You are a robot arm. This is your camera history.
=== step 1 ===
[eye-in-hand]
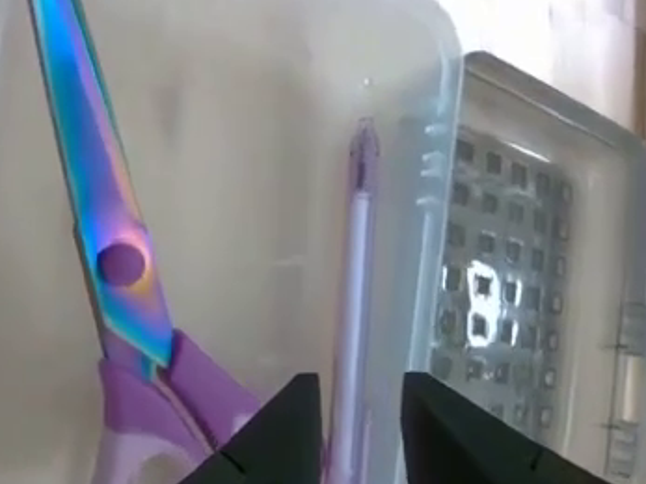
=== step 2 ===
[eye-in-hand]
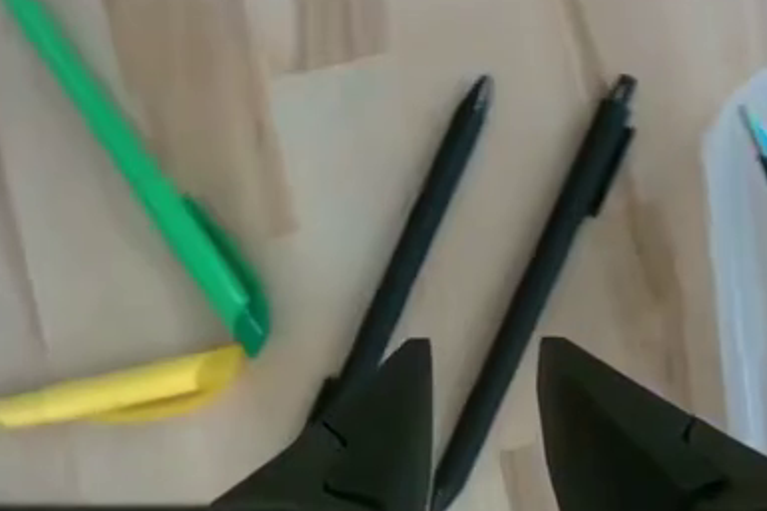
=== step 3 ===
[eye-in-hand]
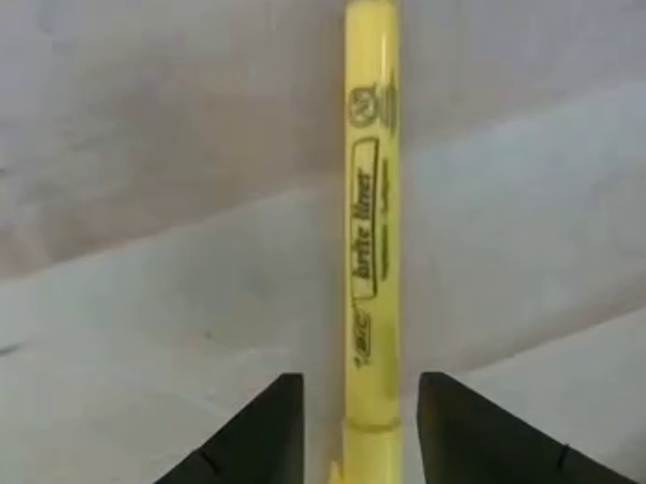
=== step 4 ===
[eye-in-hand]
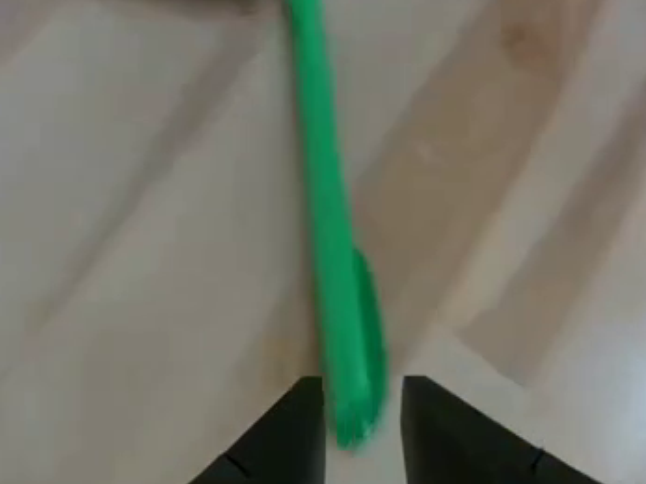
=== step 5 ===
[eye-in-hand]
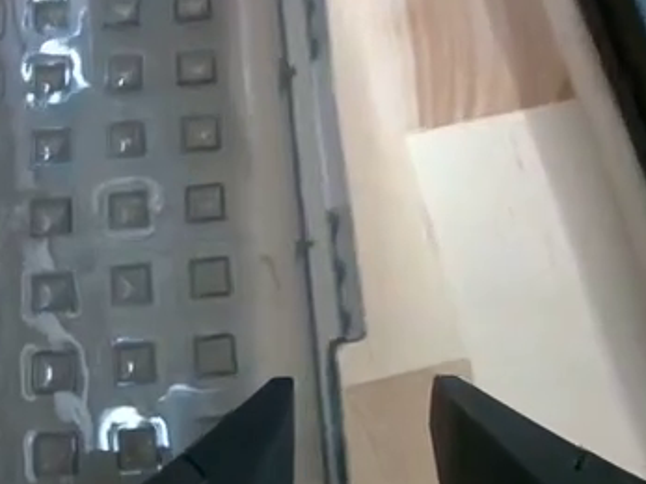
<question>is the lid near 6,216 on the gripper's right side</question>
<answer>no</answer>
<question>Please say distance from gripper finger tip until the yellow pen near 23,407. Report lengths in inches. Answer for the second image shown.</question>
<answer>It measures 6.4 inches.</answer>
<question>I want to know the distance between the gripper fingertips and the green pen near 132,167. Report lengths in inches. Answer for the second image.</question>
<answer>That's about 5.5 inches.</answer>
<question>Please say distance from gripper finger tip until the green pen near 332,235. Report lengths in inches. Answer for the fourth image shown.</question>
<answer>2.8 inches, roughly.</answer>
